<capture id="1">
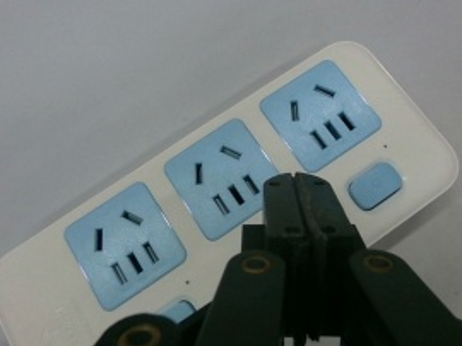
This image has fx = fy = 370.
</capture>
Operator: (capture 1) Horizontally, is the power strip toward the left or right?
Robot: Left.
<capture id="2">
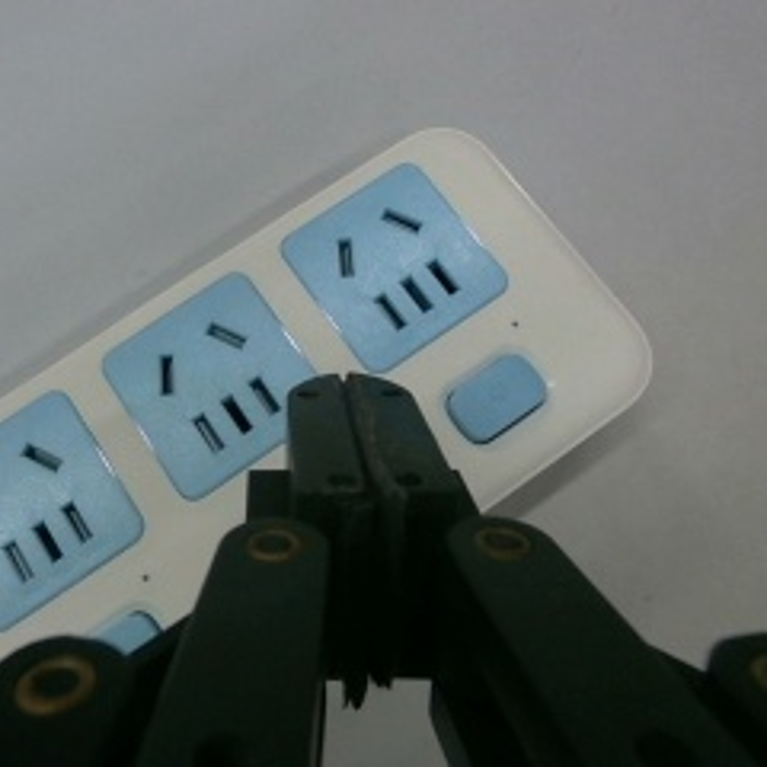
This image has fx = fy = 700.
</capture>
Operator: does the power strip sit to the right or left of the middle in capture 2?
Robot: Left.
